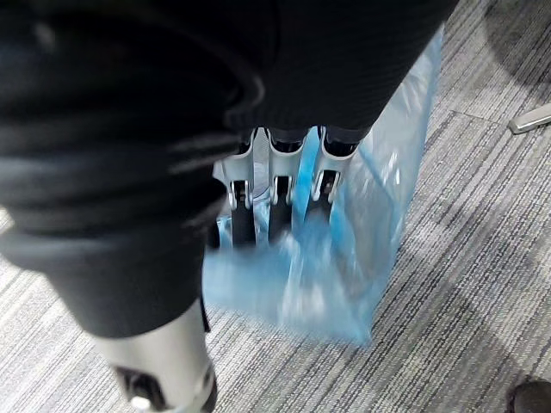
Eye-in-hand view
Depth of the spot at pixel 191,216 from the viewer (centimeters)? 5.8 centimetres.
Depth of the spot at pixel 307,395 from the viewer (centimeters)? 31.5 centimetres.
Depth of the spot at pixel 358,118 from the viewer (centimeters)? 7.4 centimetres.
